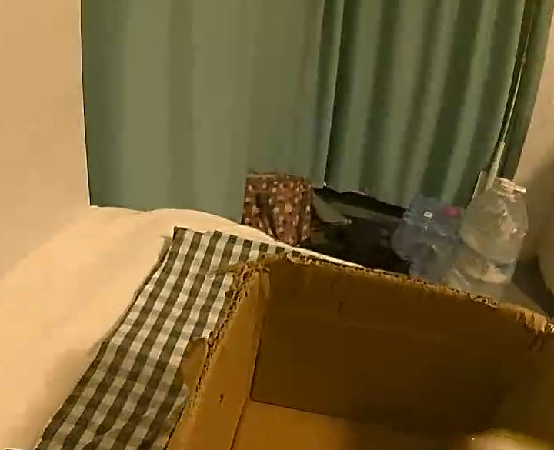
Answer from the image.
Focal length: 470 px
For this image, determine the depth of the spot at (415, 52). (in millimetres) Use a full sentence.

The depth of the spot at (415, 52) is 1857 millimetres.

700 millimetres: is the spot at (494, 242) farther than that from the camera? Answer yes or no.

Yes.

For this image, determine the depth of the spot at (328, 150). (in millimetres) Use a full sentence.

The spot at (328, 150) sits 2109 millimetres from the camera.

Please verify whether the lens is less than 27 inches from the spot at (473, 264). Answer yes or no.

No.

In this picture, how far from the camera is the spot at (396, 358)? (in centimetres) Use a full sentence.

The estimated depth of the spot at (396, 358) from the camera is 31.2 centimetres.

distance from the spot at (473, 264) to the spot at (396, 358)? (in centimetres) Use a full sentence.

The actual distance between the spot at (473, 264) and the spot at (396, 358) is close to 136.3 centimetres.

